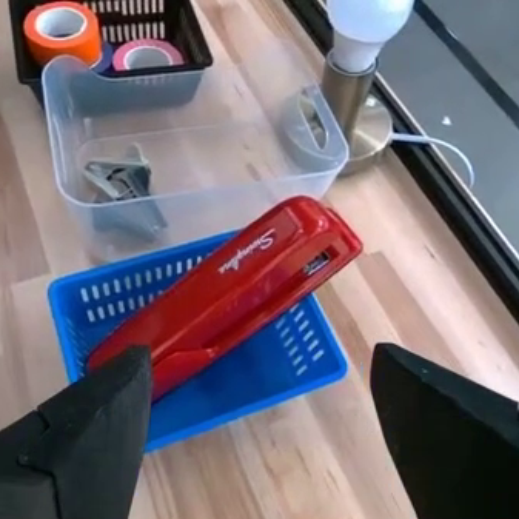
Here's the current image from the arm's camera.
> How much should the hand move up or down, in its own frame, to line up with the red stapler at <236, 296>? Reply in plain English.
The gripper should go 0.045 m down.
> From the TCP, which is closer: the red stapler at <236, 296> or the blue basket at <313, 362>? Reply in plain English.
Closest is the red stapler.
